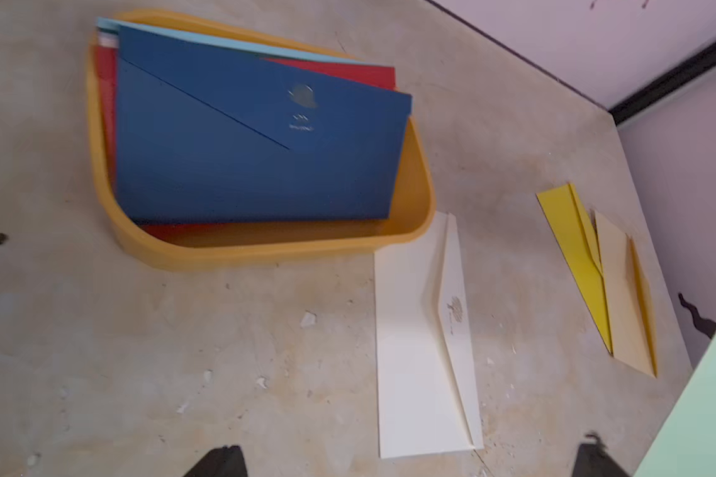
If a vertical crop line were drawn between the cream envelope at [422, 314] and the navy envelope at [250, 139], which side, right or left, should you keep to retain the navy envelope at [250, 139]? left
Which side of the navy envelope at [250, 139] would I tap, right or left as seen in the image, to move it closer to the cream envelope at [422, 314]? left
